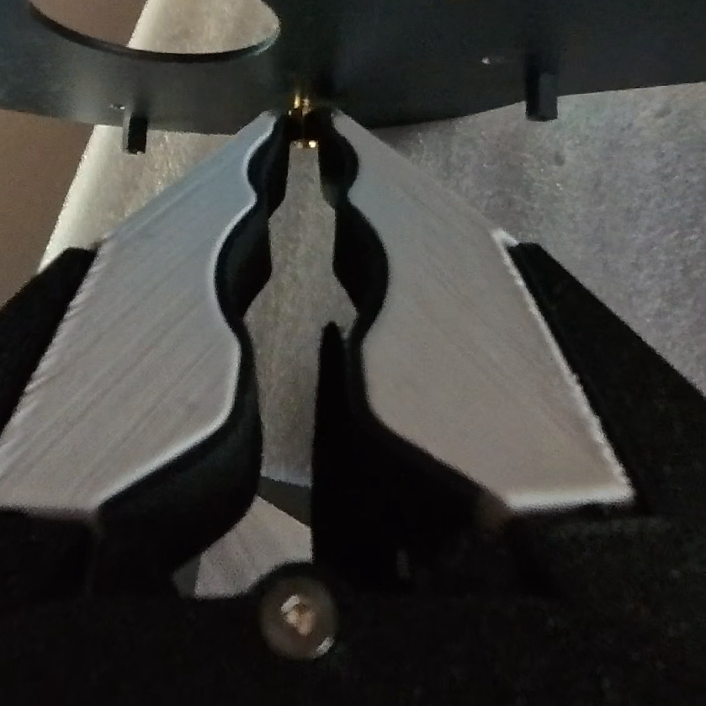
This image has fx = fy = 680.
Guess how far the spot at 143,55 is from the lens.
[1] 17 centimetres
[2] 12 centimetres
2
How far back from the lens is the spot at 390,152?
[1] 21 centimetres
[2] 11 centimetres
2
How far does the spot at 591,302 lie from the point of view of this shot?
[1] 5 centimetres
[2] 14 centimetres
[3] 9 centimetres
3
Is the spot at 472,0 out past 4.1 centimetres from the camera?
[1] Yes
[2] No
1
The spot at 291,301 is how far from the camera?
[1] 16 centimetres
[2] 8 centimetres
1
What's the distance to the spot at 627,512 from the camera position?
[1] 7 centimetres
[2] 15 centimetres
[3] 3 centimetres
1
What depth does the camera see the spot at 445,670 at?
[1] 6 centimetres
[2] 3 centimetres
1
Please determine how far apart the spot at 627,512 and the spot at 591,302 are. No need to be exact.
3 centimetres
